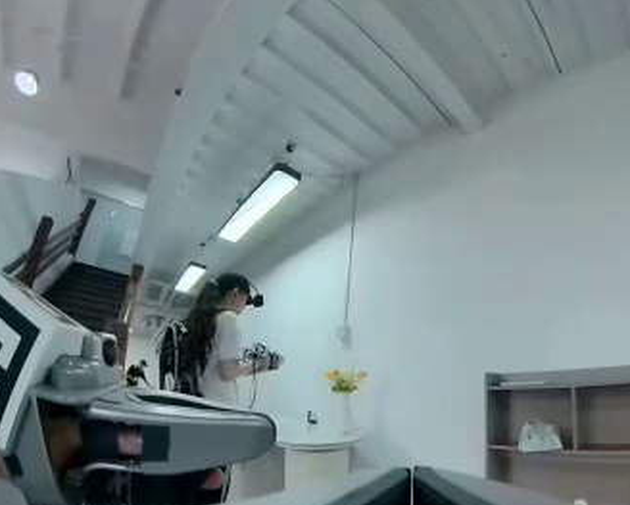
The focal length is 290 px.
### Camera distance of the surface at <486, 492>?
Roughly 57 mm.

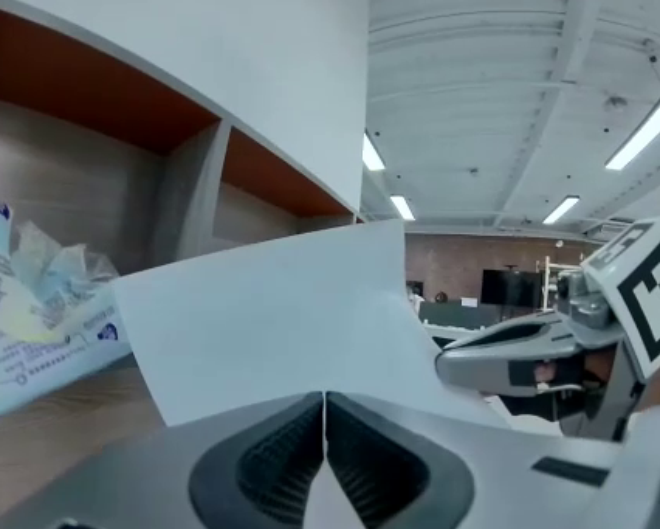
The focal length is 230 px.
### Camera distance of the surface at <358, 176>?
Roughly 821 mm.

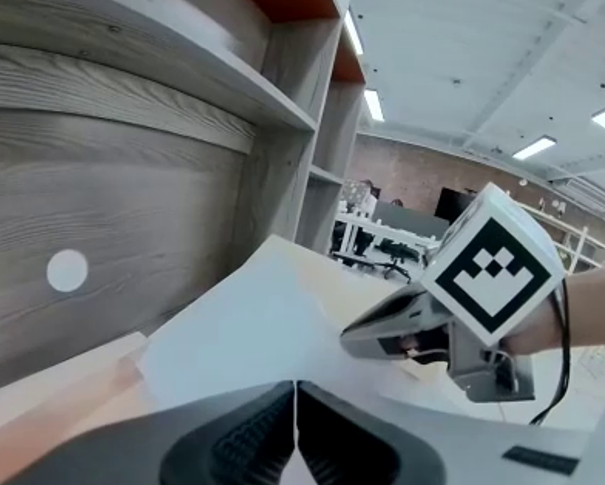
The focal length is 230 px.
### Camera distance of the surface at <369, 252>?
Roughly 3739 mm.

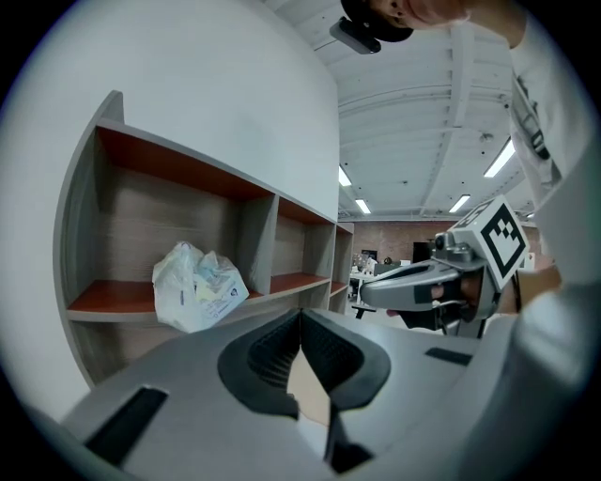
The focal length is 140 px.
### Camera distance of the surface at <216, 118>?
Roughly 267 mm.

